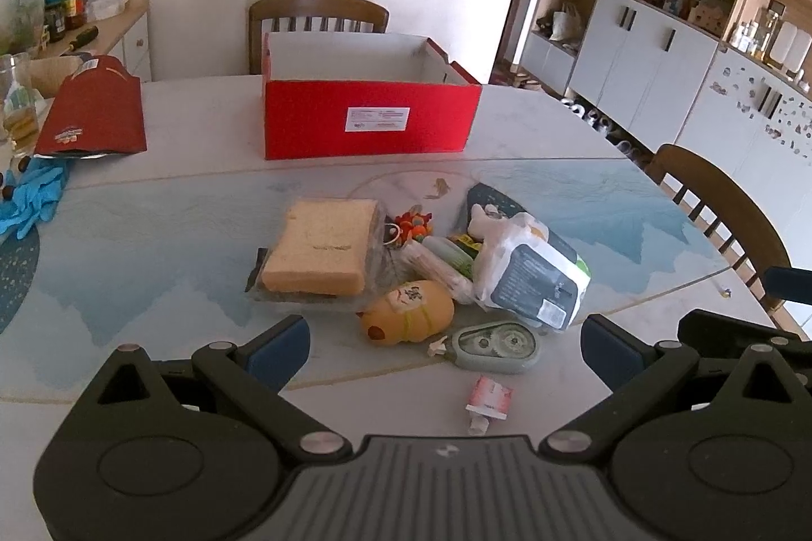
Which way do you tap the wrapped sponge block @ (321, 248), left or right in this view, to close the gap between it and the grey-green correction tape?
(A) right
(B) left
Answer:
A
If you tore the picture into two strips with a vertical tear separating the wrapped sponge block @ (321, 248) from the grey-green correction tape, which strip would the wrapped sponge block @ (321, 248) be on, the right or left strip?
(A) right
(B) left
Answer:
B
